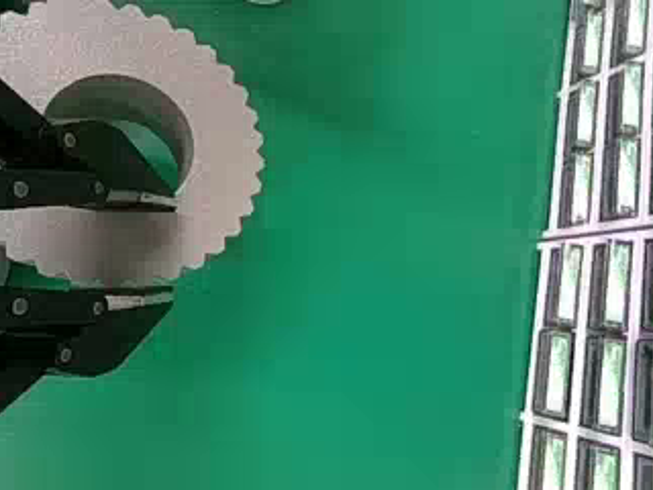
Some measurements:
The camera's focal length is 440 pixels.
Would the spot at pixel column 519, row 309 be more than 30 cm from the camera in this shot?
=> yes
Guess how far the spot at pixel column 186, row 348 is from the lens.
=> 26.4 cm
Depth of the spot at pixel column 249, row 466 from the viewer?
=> 27.4 cm
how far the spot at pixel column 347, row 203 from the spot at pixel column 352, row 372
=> 12.3 cm
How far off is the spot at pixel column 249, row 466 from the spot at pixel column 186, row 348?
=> 8.5 cm
